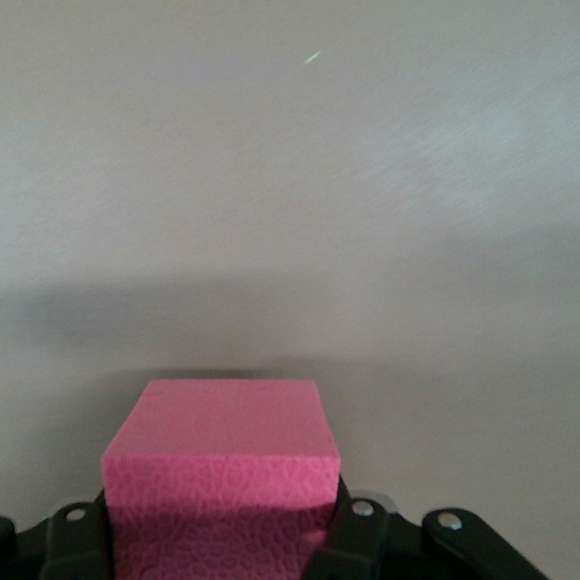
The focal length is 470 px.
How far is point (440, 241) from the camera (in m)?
0.203
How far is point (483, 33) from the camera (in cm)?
19.0
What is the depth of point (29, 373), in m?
0.223
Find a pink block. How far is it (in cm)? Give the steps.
Pixel: (222, 468)
Endpoints: (104, 479), (337, 479)
Size in pixels = 337 - 104 = 233 px
Actual size ≈ 5.6 cm
Depth = focal length × actual size / size in pixels = 470 × 5.6 / 233 = 11.3 cm
